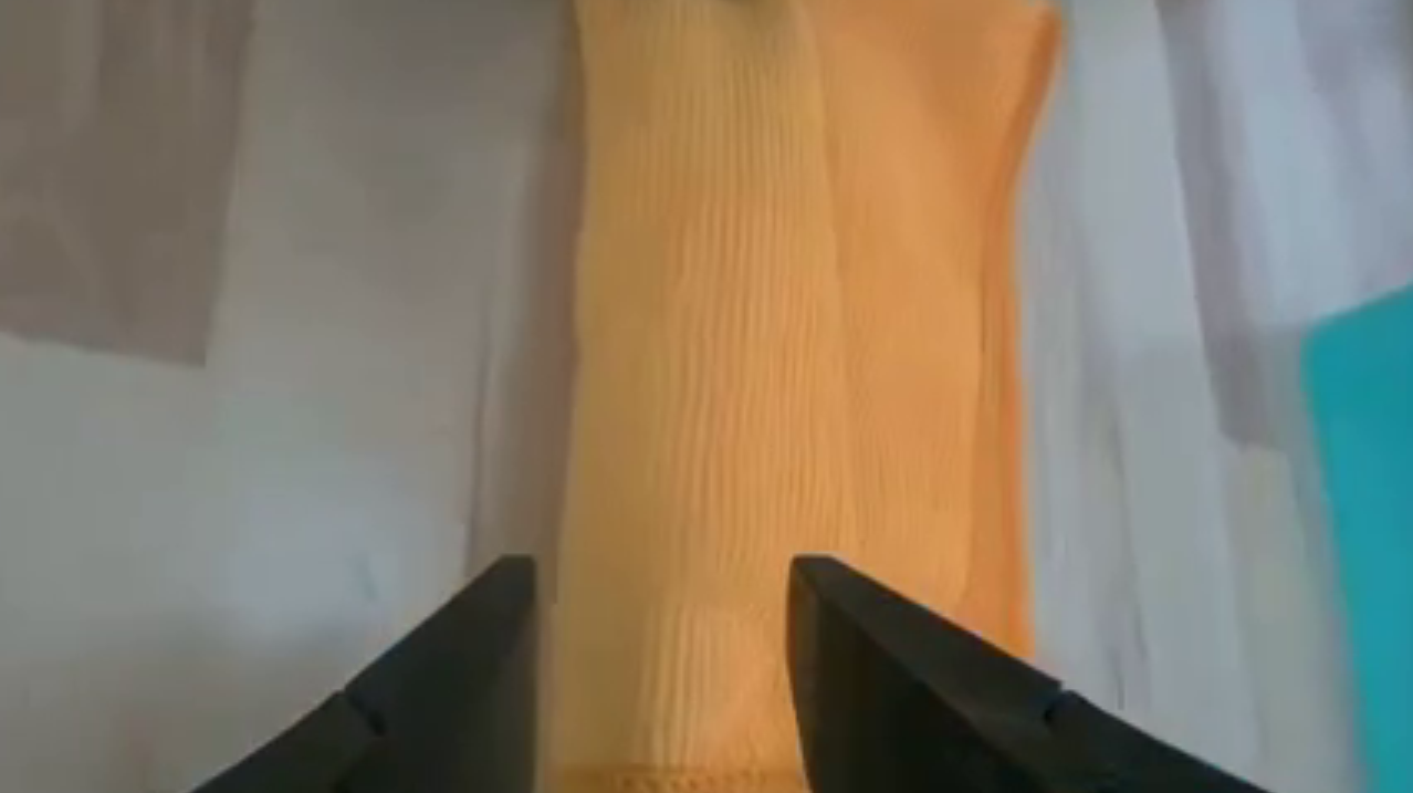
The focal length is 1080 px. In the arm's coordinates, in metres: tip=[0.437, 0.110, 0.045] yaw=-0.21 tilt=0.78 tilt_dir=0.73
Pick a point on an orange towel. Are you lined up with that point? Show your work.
Orange towel: pixel (817, 91)
Spot straight below the gripper: (420, 620)
Gap right in the picture: about 0.077 m
Gap up in the picture: about 0.107 m
Picture right, in the arm's axes = (cos(yaw), sin(yaw)) = (cos(-0.21), sin(-0.21)) = (0.978, -0.208)
Picture up, in the arm's axes = (-sin(yaw), cos(yaw)) = (0.208, 0.978)
Move = gap right * picture right + gap up * picture up = 0.077 * (0.978, -0.208) + 0.107 * (0.208, 0.978) = (0.098, 0.089) m
New position = tip + move = (0.437, 0.110) + (0.098, 0.089) = (0.535, 0.199) m
Distance to move = sqrt(0.098^2 + 0.089^2) = 0.132 m
Lined up (within 0.02 m)? 0.132 >= 0.02, so no
